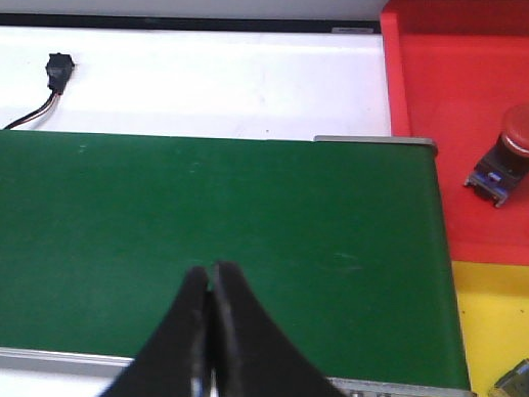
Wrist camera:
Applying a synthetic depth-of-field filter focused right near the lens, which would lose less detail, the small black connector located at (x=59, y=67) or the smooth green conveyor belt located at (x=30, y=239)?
the smooth green conveyor belt
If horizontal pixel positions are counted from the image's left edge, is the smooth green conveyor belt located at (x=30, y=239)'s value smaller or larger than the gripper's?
smaller
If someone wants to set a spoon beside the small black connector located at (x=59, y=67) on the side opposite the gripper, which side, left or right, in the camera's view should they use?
left
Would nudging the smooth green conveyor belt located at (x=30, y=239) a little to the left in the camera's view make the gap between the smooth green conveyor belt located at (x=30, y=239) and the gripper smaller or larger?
larger
